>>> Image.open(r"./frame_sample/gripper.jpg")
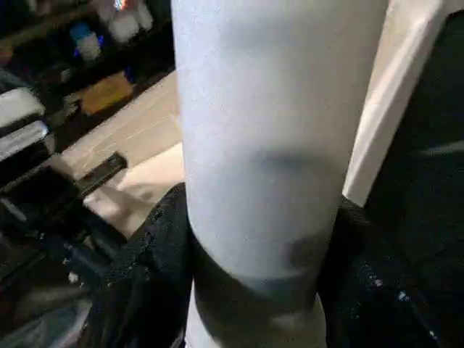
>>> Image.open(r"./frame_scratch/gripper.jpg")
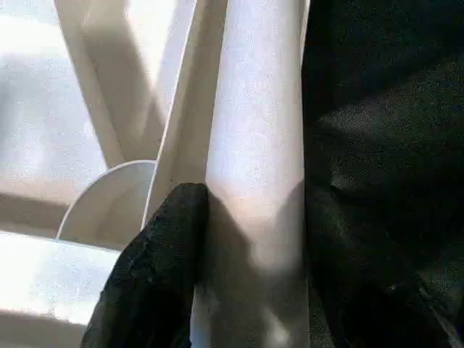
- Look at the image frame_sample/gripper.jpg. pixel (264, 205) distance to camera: 60 mm
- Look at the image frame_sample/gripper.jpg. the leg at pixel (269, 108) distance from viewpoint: 51 mm
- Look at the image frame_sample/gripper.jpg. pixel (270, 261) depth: 68 mm
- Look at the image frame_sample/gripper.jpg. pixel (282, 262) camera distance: 68 mm
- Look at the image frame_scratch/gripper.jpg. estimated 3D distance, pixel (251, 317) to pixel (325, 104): 133 mm
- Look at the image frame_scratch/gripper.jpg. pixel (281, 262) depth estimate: 90 mm
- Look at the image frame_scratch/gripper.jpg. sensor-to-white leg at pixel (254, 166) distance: 98 mm
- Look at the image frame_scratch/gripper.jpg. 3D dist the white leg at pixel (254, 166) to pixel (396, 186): 108 mm
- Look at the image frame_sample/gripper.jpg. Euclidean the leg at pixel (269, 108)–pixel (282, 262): 38 mm
